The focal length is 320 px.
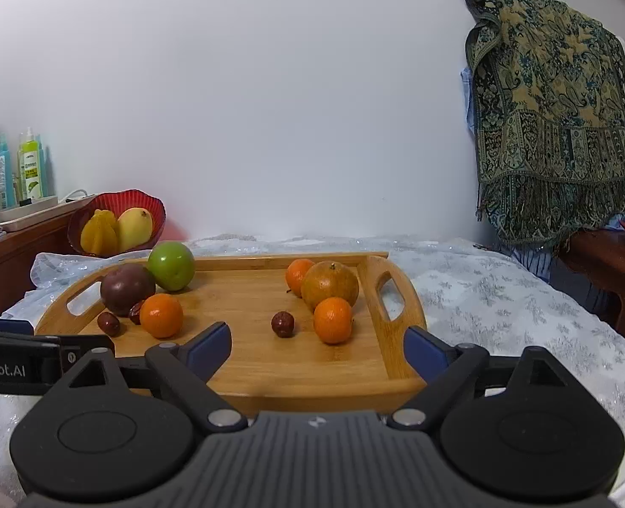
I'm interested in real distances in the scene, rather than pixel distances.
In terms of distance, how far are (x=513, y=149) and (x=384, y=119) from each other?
28.5 centimetres

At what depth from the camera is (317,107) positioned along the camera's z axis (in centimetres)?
62.8

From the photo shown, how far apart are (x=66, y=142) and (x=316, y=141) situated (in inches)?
27.22

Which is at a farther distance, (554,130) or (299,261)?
(554,130)

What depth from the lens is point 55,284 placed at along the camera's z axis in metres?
0.383

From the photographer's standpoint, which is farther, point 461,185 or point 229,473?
point 461,185

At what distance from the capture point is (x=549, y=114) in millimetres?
505

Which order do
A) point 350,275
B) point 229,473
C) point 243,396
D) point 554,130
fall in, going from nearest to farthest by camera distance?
point 229,473 → point 243,396 → point 350,275 → point 554,130

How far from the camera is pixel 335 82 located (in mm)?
610

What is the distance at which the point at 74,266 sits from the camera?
0.410 m

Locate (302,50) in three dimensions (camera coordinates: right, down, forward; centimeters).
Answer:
(-2.5, -44.4, 58.6)

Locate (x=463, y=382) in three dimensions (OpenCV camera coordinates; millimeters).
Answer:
(38, 33, 69)

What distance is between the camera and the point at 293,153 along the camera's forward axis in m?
0.660

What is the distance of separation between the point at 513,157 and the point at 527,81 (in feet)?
0.598

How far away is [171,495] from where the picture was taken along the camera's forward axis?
3.4 centimetres

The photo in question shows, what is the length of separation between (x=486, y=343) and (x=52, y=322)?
1.370 ft

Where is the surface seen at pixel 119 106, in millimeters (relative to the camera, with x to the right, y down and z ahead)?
(-480, -363, 614)

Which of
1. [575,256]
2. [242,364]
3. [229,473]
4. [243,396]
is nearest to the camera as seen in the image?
[229,473]

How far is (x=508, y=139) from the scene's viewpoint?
528mm

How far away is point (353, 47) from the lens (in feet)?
1.911

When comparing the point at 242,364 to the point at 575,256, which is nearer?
the point at 242,364

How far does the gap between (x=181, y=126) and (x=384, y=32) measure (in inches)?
20.02

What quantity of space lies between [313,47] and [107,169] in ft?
1.908
